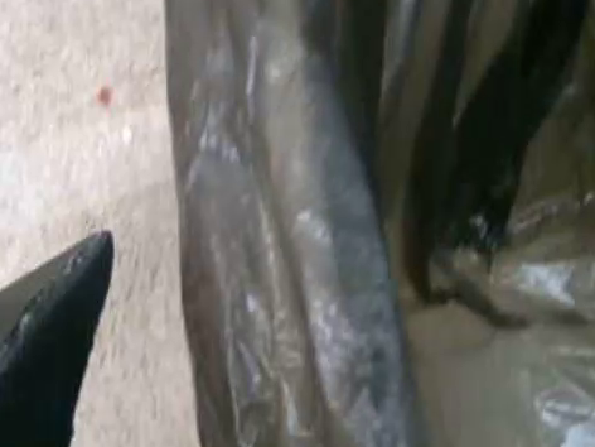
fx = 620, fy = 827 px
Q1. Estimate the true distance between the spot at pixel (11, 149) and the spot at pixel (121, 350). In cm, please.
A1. 11.7cm.

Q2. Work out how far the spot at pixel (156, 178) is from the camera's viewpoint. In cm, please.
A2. 35.6cm.

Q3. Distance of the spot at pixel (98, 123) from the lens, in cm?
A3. 36.6cm.

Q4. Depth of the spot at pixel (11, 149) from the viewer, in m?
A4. 0.355m.

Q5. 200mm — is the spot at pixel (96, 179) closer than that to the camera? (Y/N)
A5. N.

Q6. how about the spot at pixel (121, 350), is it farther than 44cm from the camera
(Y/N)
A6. N.

